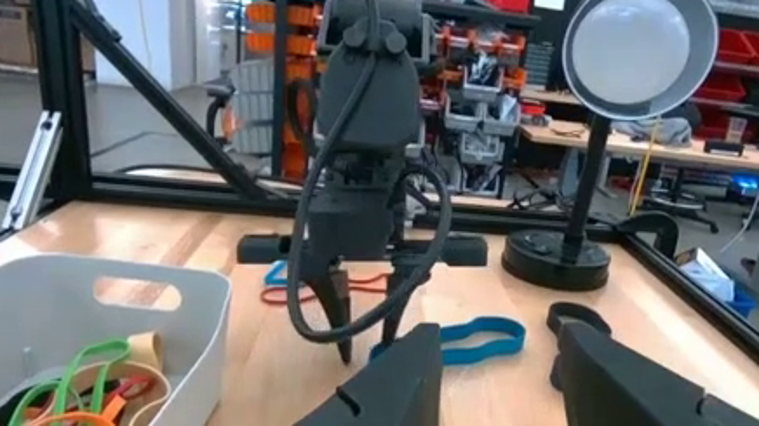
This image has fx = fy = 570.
Operator: lateral offset of the desk lamp at x=643, y=26 from the gripper fingers, in mm? Positive means right.
Robot: 152
Operator: To aim straight at the desk lamp at x=643, y=26, how far up or down in the end effector's frame should the gripper travel, in mm? Count up as positive.
Robot: 63
Operator: What is the forward (approach-axis) distance from the jaw tips to the desk lamp at x=643, y=26, in mm?
Robot: 401
